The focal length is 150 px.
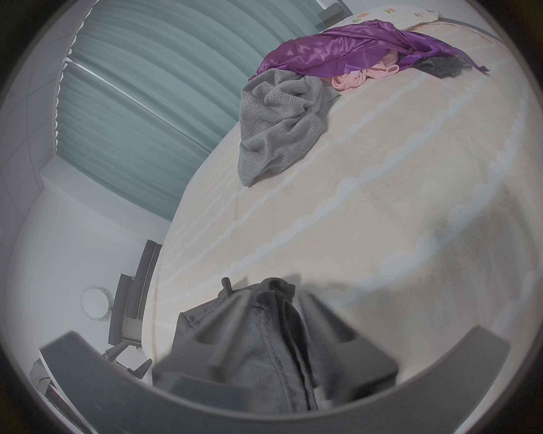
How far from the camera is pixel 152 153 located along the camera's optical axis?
1.307 metres

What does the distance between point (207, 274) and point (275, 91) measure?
306 mm

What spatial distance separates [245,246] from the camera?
0.199 metres

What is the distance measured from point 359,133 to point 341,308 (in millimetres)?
180

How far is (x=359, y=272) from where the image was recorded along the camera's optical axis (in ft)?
0.301

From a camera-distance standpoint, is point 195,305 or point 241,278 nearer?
point 241,278

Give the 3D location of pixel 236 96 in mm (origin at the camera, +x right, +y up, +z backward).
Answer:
(-304, 1048, -1034)

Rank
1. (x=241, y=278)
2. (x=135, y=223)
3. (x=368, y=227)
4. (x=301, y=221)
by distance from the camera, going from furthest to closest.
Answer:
(x=135, y=223) > (x=241, y=278) > (x=301, y=221) > (x=368, y=227)

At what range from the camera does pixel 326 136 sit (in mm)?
181

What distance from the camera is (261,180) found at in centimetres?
24.7

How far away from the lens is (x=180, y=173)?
157.2cm

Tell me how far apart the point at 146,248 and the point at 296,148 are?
2610 mm

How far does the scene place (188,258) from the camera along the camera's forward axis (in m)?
0.357

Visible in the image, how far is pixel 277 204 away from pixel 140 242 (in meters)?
2.805

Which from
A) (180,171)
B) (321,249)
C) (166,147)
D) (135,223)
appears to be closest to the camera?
(321,249)

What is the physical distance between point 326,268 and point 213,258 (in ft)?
0.685

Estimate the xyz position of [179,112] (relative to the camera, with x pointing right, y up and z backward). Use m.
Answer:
(-0.857, 0.979, -1.051)

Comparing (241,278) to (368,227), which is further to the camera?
(241,278)

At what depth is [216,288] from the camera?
0.207 metres

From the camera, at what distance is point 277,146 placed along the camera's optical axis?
0.180m

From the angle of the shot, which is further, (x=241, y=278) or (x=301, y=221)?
(x=241, y=278)

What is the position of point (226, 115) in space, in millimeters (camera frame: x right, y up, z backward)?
(-408, 938, -1152)

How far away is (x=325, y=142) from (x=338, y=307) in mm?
188
